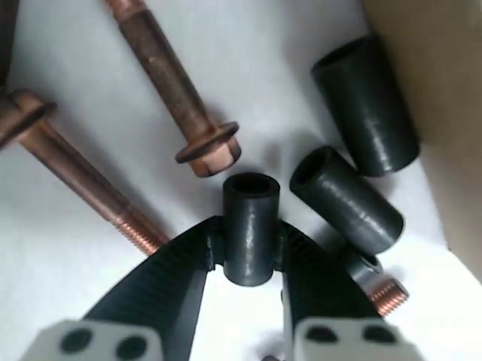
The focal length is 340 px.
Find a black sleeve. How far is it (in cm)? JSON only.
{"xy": [251, 210], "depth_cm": 10.1}
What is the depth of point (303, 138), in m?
0.11
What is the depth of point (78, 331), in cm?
7.5
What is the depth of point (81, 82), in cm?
10.1
